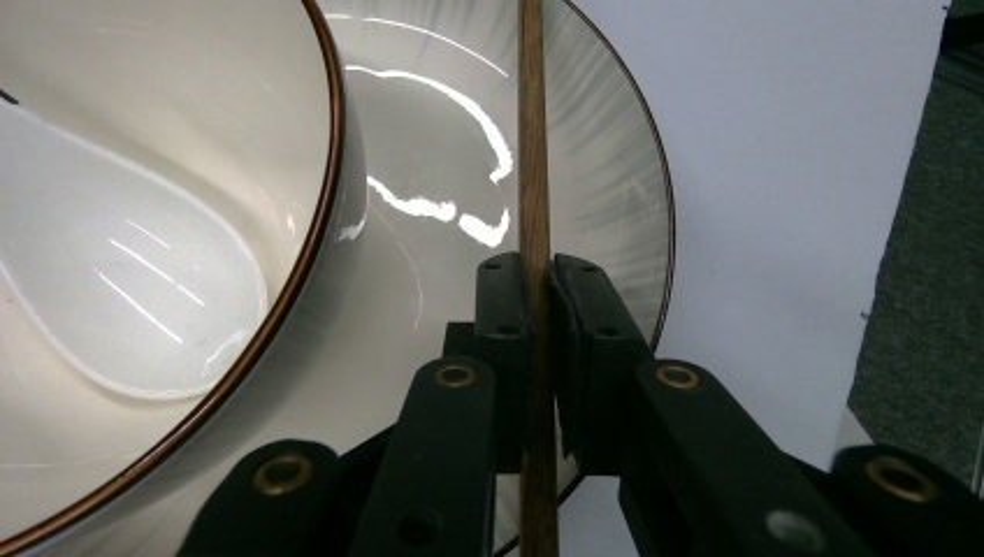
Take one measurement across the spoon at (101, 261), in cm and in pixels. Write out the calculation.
Actual size ≈ 3.9 cm
Endpoints: (56, 342), (150, 177)
Size in the image = √((150 − 56)² + (342 − 177)²) = 190 px
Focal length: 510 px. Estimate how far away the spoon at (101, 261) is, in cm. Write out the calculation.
Distance = focal length × actual size ÷ size in the image = 510 × 3.9 ÷ 190 = 10.5 cm
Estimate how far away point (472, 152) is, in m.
0.145
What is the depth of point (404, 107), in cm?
14.8
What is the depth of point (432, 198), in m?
0.143
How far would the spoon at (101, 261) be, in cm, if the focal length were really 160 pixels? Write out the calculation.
Distance = focal length × actual size ÷ size in the image = 160 × 3.9 ÷ 190 = 3.3 cm
